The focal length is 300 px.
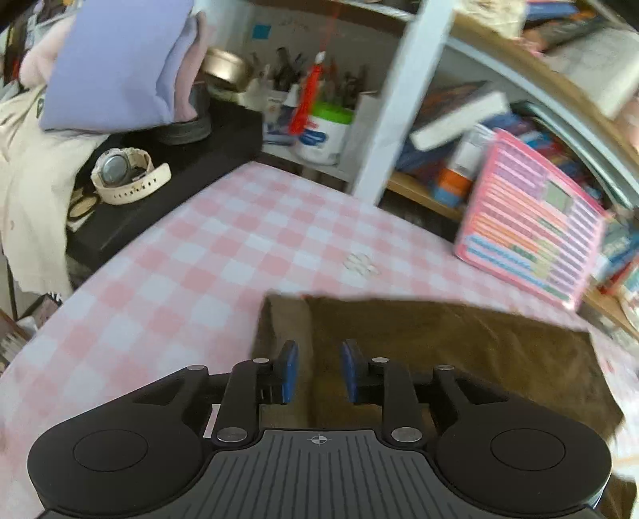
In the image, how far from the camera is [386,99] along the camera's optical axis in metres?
0.350

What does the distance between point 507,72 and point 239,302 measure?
55.2cm

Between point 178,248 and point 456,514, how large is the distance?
286 mm

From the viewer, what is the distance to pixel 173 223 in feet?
0.934

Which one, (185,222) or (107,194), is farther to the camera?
(185,222)

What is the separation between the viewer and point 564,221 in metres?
0.376

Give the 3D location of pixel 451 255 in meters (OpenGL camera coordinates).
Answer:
(0.191, 0.030, -0.408)

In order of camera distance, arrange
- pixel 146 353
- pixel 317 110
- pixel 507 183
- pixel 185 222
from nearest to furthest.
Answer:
pixel 146 353 → pixel 185 222 → pixel 507 183 → pixel 317 110

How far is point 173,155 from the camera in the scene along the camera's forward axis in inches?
11.88

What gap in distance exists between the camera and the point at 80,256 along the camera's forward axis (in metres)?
0.220

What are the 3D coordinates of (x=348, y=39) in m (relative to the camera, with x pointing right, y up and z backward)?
(0.062, 0.531, -0.514)

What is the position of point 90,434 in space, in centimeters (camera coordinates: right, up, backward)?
(-5.5, -3.8, -4.8)

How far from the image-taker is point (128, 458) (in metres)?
0.044

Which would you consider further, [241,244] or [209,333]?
[241,244]

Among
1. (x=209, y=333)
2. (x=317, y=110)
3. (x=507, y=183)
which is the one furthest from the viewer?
(x=317, y=110)

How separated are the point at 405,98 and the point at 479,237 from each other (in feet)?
0.734

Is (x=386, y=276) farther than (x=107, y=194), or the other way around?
(x=386, y=276)

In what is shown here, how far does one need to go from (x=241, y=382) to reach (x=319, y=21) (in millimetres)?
750

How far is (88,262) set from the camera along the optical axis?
0.222 m

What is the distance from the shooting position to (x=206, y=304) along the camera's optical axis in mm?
228

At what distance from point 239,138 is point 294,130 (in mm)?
90

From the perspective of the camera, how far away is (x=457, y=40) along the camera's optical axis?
0.349 m

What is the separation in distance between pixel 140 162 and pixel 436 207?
416 millimetres
